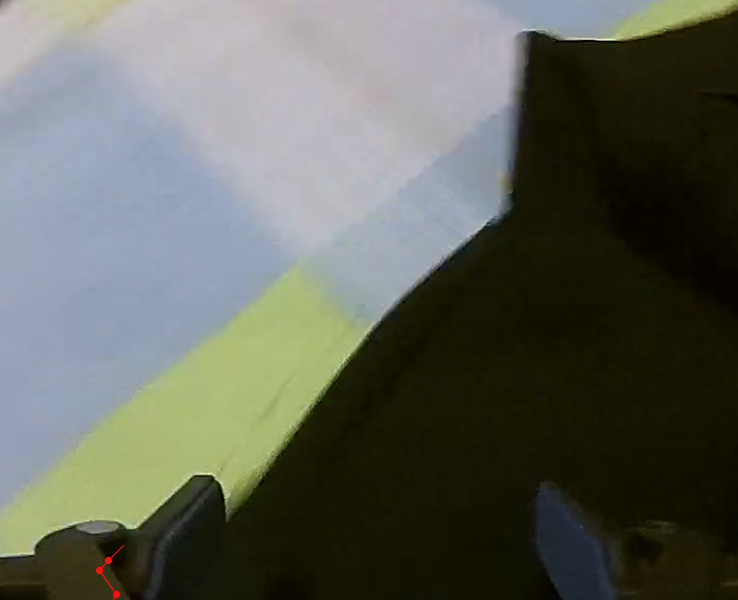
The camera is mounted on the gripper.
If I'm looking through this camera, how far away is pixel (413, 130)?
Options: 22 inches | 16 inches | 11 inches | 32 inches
11 inches

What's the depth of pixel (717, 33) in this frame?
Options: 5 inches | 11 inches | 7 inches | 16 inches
11 inches

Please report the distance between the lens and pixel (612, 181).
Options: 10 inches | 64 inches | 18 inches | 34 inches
10 inches

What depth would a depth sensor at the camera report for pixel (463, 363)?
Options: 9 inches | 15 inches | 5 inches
9 inches

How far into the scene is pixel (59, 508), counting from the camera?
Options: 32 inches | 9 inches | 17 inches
9 inches

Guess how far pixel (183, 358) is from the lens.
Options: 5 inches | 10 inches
10 inches

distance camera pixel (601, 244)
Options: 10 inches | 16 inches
10 inches

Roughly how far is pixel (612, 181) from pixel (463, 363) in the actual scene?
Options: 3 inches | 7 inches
3 inches

